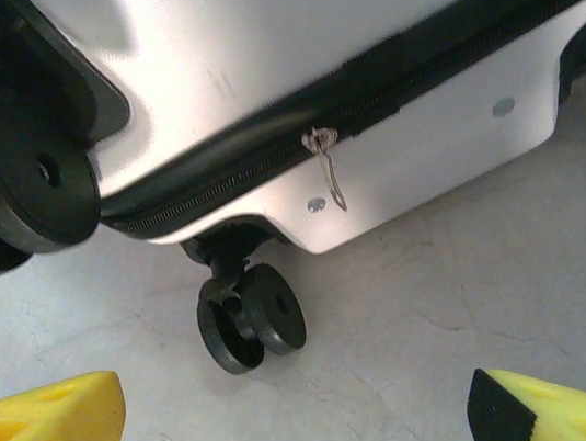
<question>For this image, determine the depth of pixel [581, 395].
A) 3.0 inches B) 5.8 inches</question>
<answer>A</answer>
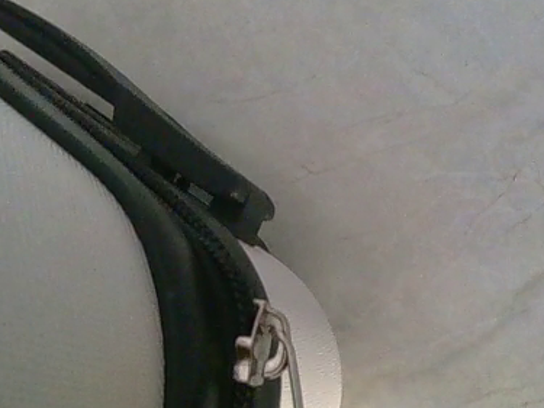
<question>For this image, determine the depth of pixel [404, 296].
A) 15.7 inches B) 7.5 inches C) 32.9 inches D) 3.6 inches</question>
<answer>B</answer>
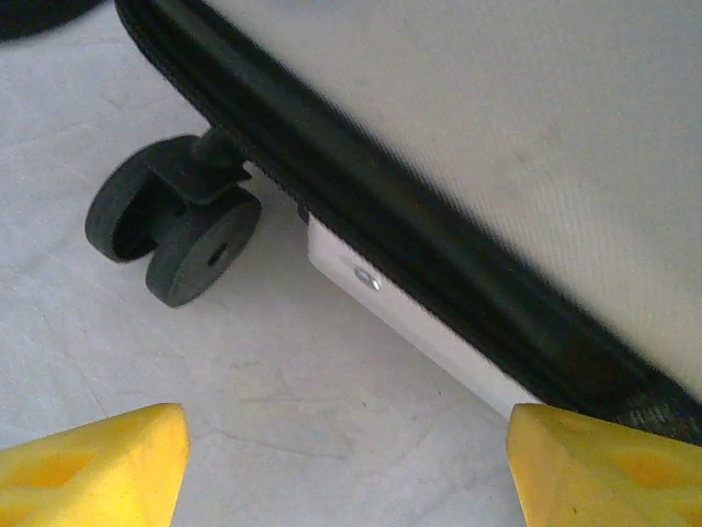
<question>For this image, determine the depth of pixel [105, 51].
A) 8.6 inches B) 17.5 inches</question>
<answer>A</answer>
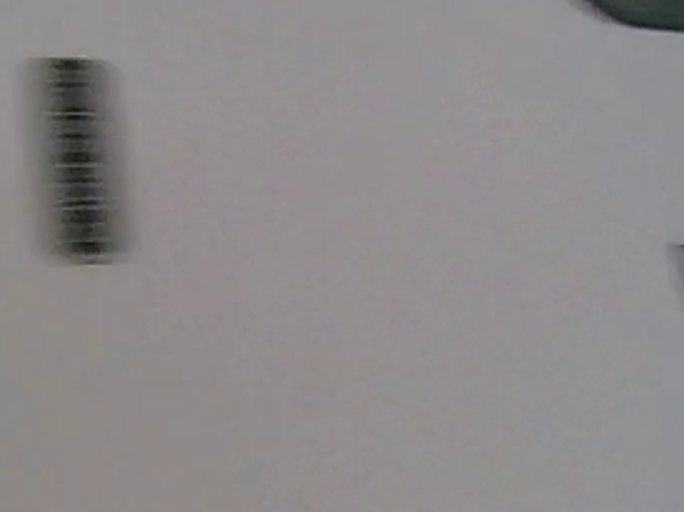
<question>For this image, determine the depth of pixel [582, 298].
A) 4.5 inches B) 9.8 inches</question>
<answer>B</answer>
